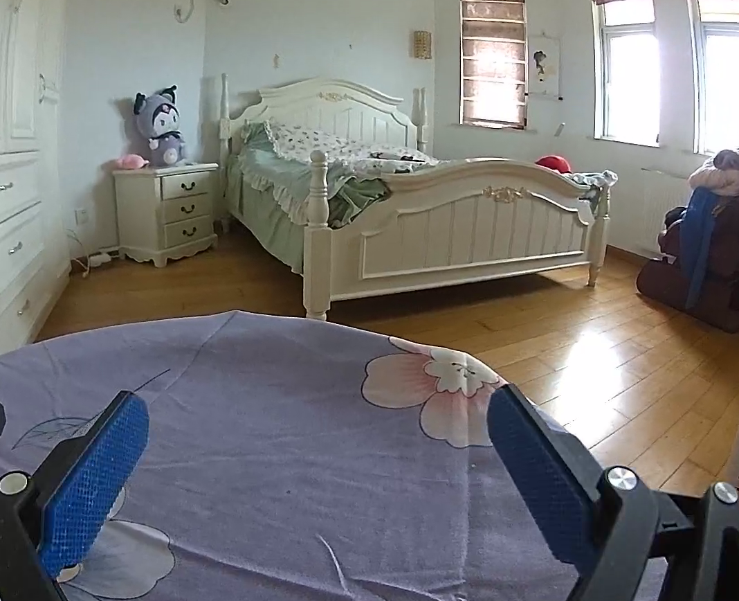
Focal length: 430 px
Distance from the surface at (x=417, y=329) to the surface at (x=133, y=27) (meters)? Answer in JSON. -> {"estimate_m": 2.546}
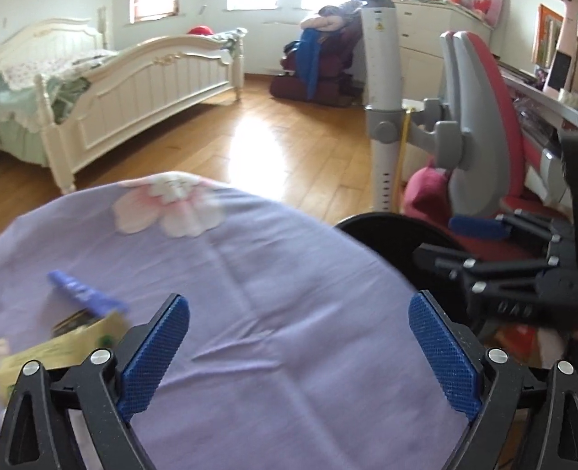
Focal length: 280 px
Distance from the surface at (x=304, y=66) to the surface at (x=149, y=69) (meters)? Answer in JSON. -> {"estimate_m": 1.346}
